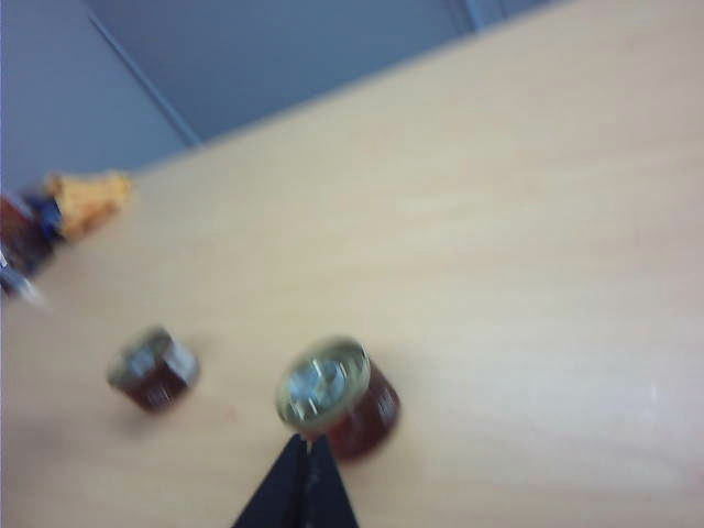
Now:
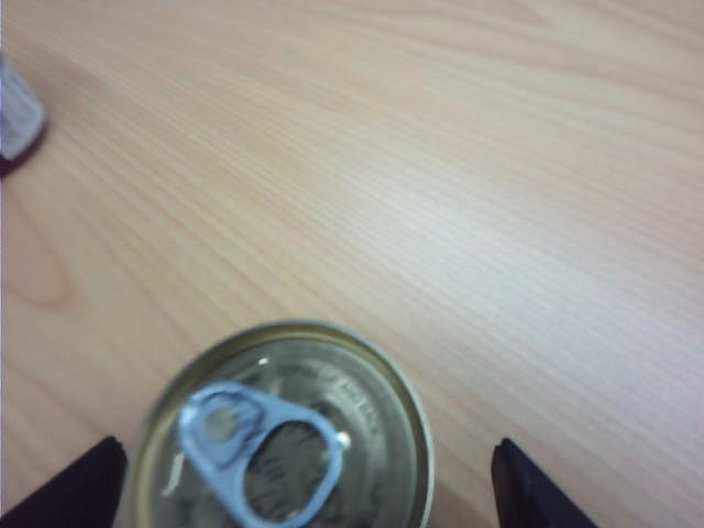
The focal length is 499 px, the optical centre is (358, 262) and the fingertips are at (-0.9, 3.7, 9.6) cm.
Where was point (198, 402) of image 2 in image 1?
[292, 376]
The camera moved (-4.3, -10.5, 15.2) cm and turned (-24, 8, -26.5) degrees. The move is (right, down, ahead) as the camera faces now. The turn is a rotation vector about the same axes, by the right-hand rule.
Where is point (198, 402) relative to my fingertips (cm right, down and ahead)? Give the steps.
Match in image 1: (292, 376)
Lens distortion: small
Without the rotation = (292, 376) rotated by (24, -8, 26.5) degrees = (223, 111)
Disparity in y = 111 - 402 = -291 px
Pixels from centre = 111 - 262 = -151 px
Depth = (focal length * move down - pixels from centre * move ahead) / disparity = (499 * (-10.5) - (-151) * 15.2) / (-291) = (-5239.5 - (-2295.2)) / (-291) = -2944.3 / (-291) = 10.1 cm
Right of the camera = (x - centre x) * depth / focal length = (198 - 358) * 10.1 / 499 = -3.2 cm
Down from the camera = (y - centre y) * depth / focal length = (402 - 262) * 10.1 / 499 = 2.8 cm
From the fingertips = (right, down, depth) - fingertips = (-3.2, 2.8, 10.1) - (-0.9, 3.7, 9.6) = (-2.3, -0.9, 0.5) cm
Between the fingers? maybe
